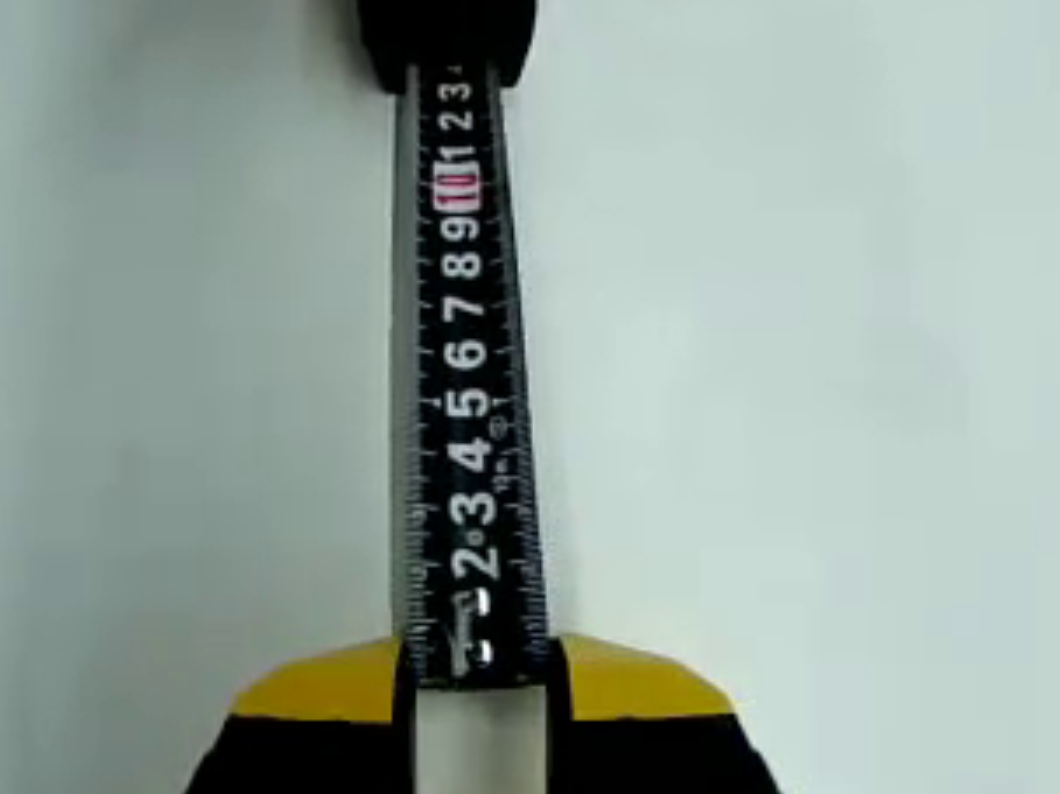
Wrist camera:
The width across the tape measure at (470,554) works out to 2 cm.
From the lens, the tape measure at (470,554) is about 12 cm away.
